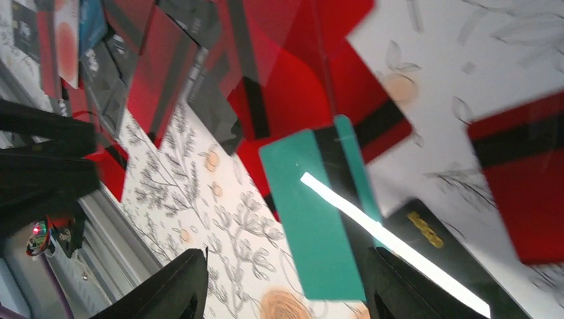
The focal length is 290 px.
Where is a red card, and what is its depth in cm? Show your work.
Position in the image: (517, 137)
Edges: (516, 107), (516, 251)
Size in the image = 251 - 107 = 144 px
Actual size ≈ 4.9 cm
Depth = focal length × actual size / size in the image = 290 × 4.9 / 144 = 9.9 cm
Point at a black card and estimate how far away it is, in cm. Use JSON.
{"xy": [412, 222], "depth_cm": 11.6}
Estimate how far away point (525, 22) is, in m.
0.089
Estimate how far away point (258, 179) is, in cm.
16.0
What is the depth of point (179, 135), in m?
0.194
